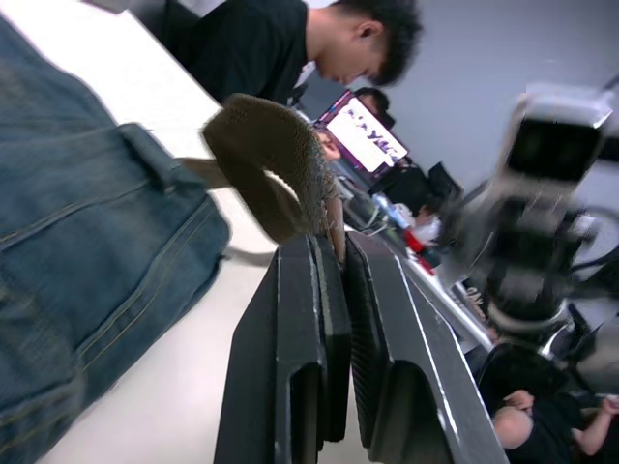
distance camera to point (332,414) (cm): 6.5
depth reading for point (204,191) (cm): 30.2
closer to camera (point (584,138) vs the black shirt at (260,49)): point (584,138)
